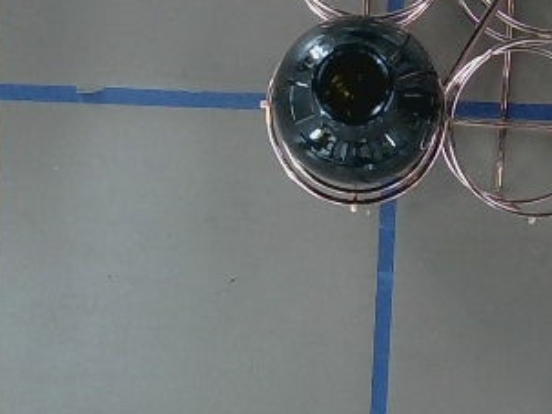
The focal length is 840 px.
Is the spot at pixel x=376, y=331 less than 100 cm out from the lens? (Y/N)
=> Y
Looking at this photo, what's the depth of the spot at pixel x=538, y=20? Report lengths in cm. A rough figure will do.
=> 49 cm
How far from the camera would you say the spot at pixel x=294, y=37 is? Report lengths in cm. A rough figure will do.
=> 51 cm
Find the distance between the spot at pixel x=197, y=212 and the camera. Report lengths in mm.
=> 530 mm
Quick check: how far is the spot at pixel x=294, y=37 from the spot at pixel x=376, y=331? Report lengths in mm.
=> 188 mm
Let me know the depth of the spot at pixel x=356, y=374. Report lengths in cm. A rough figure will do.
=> 53 cm
